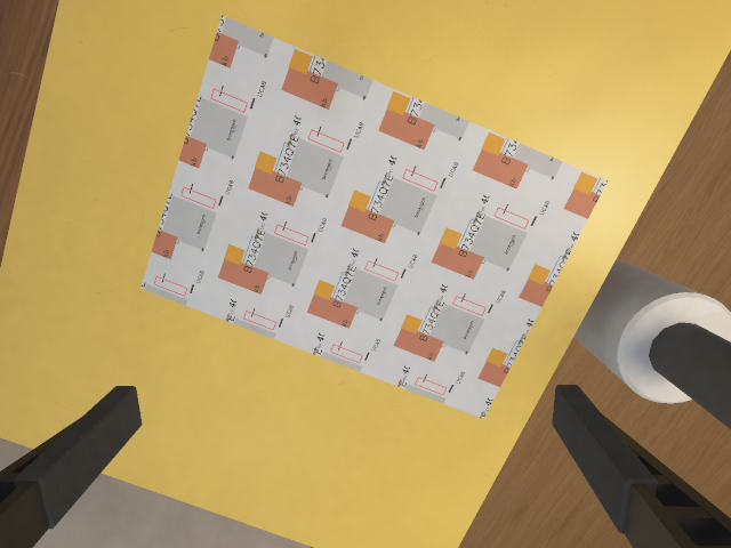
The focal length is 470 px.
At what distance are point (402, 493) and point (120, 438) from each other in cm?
34.7

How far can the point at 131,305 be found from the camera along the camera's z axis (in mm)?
375

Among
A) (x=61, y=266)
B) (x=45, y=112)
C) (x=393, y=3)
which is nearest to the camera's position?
(x=393, y=3)

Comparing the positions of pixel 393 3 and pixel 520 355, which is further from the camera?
pixel 520 355

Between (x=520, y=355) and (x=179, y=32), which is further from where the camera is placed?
(x=520, y=355)

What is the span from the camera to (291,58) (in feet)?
1.080

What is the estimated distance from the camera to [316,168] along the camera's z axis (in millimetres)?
347

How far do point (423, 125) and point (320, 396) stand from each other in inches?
9.01

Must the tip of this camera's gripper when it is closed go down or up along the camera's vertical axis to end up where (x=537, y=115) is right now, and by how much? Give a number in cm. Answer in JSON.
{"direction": "up", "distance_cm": 14.6}

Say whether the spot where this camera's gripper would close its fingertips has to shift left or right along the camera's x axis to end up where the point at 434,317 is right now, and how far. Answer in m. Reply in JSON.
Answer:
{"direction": "right", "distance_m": 0.060}

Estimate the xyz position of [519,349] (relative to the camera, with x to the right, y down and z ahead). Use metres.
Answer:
(0.123, 0.061, 0.377)

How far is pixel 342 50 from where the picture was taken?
1.074 feet

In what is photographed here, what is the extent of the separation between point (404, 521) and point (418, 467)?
0.182ft

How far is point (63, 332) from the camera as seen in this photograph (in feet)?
1.253

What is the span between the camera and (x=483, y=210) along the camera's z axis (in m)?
0.351

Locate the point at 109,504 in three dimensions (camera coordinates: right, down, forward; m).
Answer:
(-0.344, 0.309, 0.634)

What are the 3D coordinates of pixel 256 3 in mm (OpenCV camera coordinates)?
(-74, -184, 321)

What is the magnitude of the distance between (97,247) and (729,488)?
1.390m

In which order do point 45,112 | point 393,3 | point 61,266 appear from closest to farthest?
point 393,3 < point 45,112 < point 61,266

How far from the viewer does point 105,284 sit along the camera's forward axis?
371mm

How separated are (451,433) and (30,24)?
17.27 inches

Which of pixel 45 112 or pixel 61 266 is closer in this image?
pixel 45 112

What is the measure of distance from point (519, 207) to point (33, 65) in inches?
14.29

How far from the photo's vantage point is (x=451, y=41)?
1.065 feet

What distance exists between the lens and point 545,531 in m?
1.141

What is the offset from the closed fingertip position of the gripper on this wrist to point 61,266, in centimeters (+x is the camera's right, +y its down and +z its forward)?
(-23.2, -3.9, 24.8)

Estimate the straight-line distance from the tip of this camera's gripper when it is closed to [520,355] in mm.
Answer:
291
